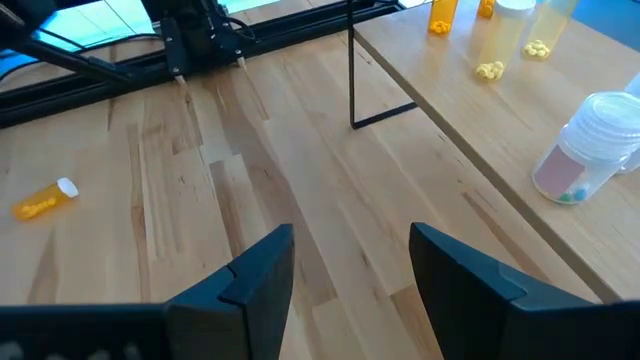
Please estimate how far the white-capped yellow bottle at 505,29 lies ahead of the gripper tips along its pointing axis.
16.5 cm.

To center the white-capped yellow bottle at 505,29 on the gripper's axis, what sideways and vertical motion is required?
12.1 cm to the right, 7.7 cm up.

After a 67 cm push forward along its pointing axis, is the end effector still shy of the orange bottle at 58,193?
No.

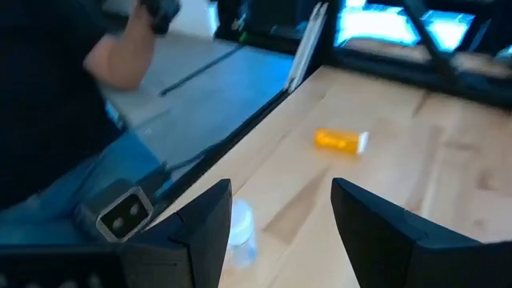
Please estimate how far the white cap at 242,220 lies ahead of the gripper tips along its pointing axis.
7.1 cm.

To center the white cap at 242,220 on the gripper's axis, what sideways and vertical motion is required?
2.5 cm to the left, 6.9 cm down.

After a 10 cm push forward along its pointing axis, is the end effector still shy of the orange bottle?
Yes.

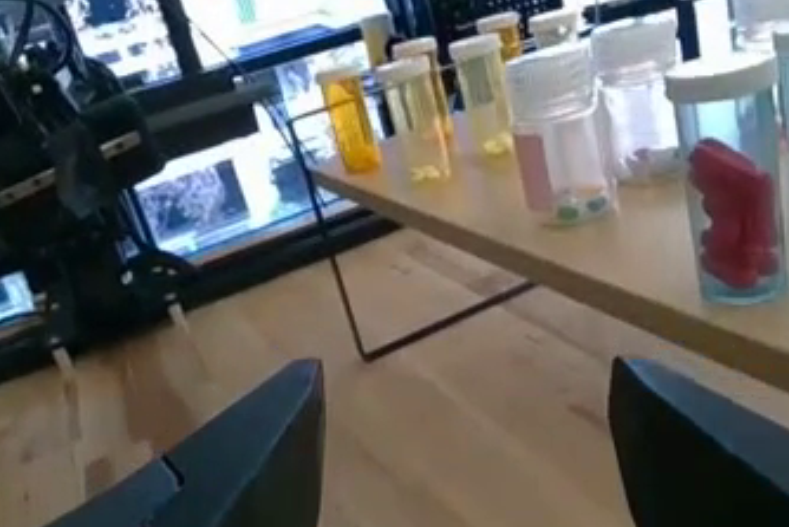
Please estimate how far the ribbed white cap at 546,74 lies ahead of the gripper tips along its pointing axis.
18.2 cm.

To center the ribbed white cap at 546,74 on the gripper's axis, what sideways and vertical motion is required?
3.8 cm to the right, 2.1 cm up.

